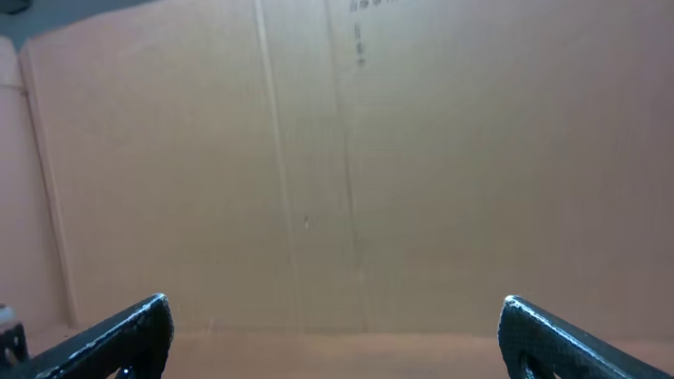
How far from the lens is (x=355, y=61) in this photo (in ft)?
2.09

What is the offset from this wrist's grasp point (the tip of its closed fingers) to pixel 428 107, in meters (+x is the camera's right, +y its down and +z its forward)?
(0.168, -0.178, 0.515)

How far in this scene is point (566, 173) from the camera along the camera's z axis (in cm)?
56.1

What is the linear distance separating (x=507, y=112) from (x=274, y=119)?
431mm

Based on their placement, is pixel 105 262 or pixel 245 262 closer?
pixel 245 262

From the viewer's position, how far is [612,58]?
52.5 cm

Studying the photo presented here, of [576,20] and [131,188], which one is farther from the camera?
[131,188]

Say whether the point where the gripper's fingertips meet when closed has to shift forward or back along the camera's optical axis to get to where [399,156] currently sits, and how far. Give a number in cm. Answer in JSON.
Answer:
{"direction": "forward", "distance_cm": 53.9}

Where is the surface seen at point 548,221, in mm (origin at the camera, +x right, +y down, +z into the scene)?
(363, 57, 575)

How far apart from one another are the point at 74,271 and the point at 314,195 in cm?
72.2

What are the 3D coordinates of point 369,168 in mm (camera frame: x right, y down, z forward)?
(67, -36, 652)

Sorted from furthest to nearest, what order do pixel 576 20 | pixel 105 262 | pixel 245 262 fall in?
pixel 105 262
pixel 245 262
pixel 576 20

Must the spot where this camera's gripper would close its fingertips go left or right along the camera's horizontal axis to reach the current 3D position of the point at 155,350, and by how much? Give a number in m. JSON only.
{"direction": "left", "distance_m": 0.046}

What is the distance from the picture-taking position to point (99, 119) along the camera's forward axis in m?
0.83

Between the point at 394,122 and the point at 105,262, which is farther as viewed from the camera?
the point at 105,262

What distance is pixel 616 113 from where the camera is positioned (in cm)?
53.2

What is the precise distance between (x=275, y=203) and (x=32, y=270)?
2.402 ft

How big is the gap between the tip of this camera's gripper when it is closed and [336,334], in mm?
660

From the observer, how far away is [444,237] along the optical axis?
0.63 m

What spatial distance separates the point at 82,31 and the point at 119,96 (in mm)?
189

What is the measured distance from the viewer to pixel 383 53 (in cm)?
62.2

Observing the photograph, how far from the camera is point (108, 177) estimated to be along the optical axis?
837 millimetres

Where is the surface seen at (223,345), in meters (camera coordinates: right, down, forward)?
(-0.232, 0.333, 0.717)

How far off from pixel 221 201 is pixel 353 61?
0.41m

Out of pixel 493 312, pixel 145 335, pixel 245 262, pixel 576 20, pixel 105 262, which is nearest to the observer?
pixel 145 335

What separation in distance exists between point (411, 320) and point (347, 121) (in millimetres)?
403

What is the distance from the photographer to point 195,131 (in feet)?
2.47
